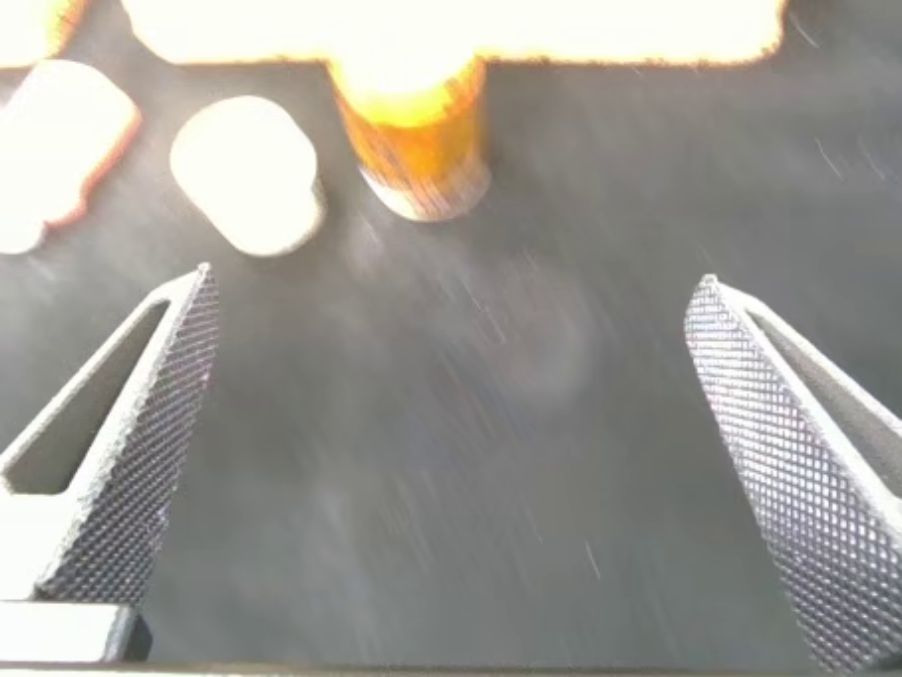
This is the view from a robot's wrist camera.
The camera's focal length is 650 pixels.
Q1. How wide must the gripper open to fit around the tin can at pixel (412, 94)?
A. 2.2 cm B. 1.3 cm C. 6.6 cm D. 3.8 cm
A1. C. 6.6 cm

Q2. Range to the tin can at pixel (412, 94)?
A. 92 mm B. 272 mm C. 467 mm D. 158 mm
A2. B. 272 mm

